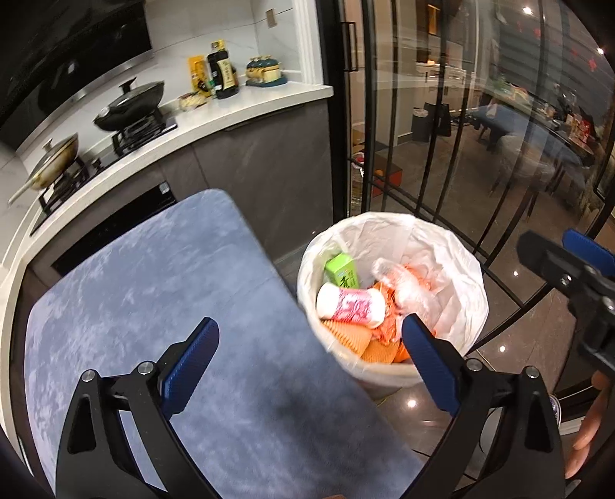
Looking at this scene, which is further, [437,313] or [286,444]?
[437,313]

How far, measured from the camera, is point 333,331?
0.281m

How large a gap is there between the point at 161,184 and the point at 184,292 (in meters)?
0.517

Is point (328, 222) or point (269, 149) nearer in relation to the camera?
point (269, 149)

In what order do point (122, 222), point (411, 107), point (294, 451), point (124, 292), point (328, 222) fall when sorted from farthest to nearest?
point (328, 222), point (122, 222), point (411, 107), point (124, 292), point (294, 451)

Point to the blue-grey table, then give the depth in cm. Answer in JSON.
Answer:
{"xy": [154, 288], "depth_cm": 30.0}

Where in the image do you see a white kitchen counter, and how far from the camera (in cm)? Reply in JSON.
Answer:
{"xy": [246, 111], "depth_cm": 63.1}

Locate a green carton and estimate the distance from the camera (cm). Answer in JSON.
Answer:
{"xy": [341, 271], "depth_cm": 35.8}

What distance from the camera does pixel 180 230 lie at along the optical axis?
37.8cm

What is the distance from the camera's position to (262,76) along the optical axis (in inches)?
31.49

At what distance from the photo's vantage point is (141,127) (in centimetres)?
66.3

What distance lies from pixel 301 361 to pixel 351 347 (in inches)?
2.71

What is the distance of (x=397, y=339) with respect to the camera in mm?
333

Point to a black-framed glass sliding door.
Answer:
(423,134)

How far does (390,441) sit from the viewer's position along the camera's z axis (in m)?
0.163

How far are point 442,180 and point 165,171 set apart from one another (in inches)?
33.29

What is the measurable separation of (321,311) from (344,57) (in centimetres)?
88.3

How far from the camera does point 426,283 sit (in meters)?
0.358

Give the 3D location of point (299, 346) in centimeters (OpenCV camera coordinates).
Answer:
(-1.0, 10.6, 24.0)

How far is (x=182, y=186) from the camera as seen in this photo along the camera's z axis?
26.68 inches

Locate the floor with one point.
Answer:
(511,334)

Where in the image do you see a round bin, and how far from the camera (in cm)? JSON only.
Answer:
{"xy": [467, 269], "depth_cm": 27.2}

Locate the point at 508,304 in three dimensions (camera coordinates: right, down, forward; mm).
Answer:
(631, 175, 531)
